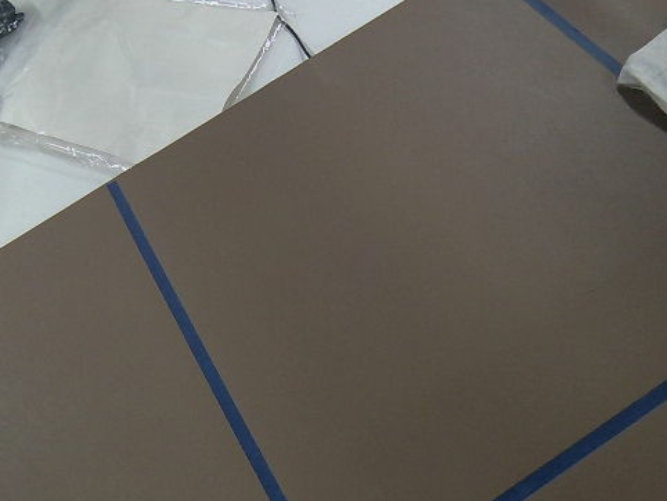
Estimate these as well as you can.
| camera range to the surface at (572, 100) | 524 mm |
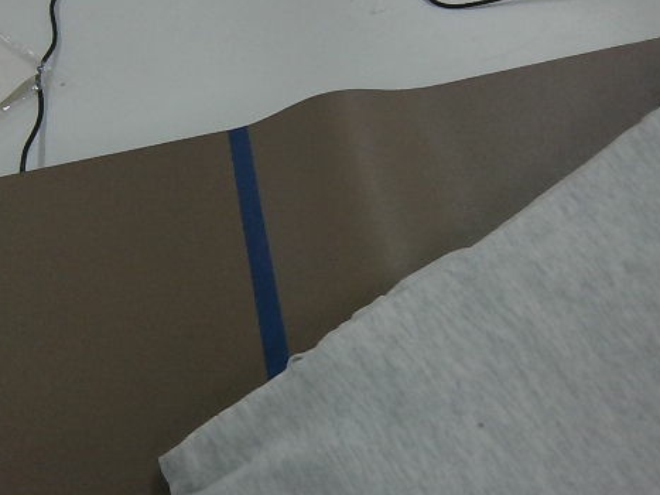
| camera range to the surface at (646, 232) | 256 mm |
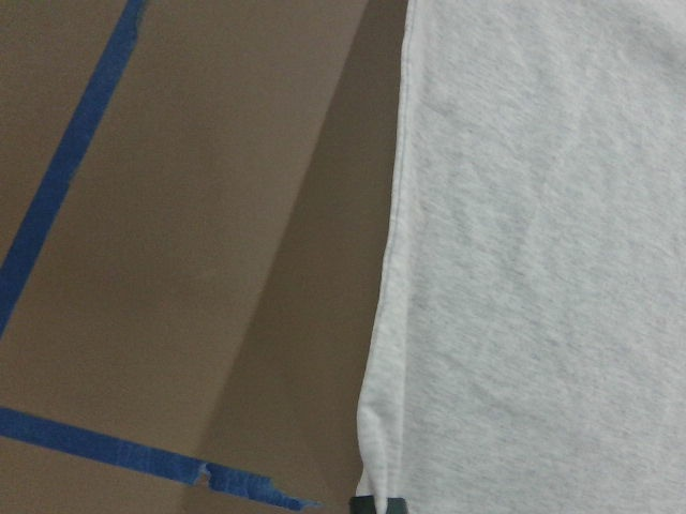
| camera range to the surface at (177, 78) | 210 mm |
